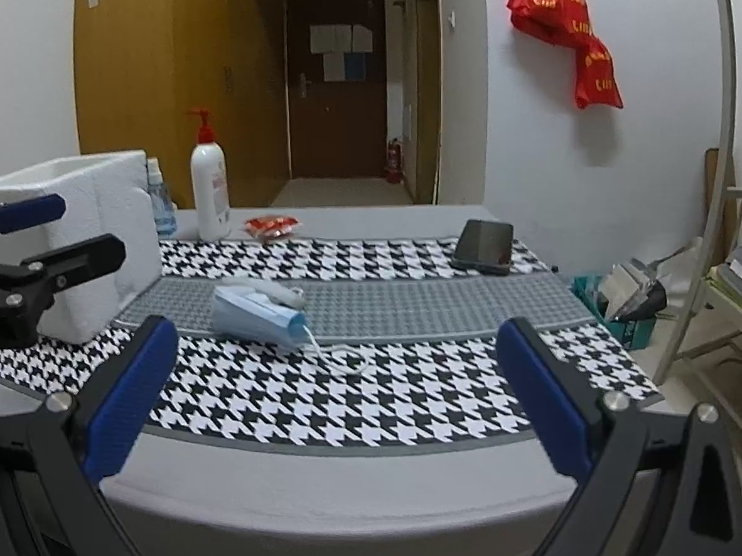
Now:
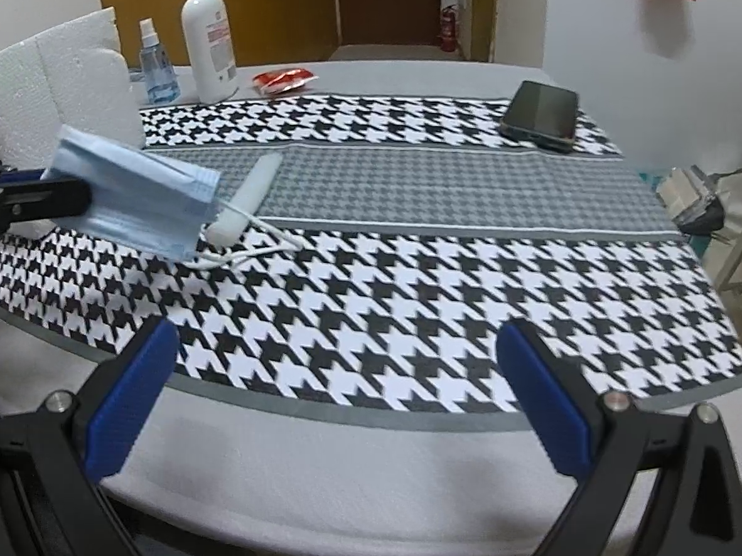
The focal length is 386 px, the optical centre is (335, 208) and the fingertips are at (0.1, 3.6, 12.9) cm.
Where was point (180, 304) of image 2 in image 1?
[208, 393]
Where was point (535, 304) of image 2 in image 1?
[488, 377]
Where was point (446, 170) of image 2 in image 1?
[414, 297]
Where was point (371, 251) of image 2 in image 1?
[371, 355]
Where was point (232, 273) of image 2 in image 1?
[244, 372]
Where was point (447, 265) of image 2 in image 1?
[425, 360]
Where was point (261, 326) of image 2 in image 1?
[272, 405]
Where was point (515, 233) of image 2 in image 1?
[468, 336]
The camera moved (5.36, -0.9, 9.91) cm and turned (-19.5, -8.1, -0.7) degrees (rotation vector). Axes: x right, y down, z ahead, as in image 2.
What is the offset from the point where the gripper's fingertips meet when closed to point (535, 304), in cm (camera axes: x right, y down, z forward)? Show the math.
Same point in image 1: (488, 377)
Lens distortion: too large to triangulate
Depth: about 18.3 cm
Right of the camera: about 10.8 cm
Down from the camera: about 5.1 cm
From the fingertips = (right, down, depth) - fingertips = (10.8, 5.1, 18.3) - (0.1, 3.6, 12.9) = (10.7, 1.5, 5.4) cm
If I closed now, would that point be between the fingertips? no
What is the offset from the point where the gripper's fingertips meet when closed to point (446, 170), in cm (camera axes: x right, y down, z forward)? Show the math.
Same point in image 1: (414, 297)
Lens distortion: small
Corrected for the turn = (414, 297) rotated by (19.5, 8.1, 0.7) degrees = (471, 166)
Disparity in x = 471 - 446 = 25 px
Pixels from centre = 471 - 335 = 136 px
Depth = (focal length * move right - pixels from centre * move ahead) / disparity = (386 * 5.36 - 136 * 9.91) / 25 = (2068.96 - 1347.76) / 25 = 721.2 / 25 = 28.8 cm
Right of the camera: about 8.5 cm
Down from the camera: about -2.9 cm
From the fingertips = (right, down, depth) - fingertips = (8.5, -2.9, 28.8) - (0.1, 3.6, 12.9) = (8.4, -6.5, 15.9) cm
If I closed now, would that point be between the fingertips? no
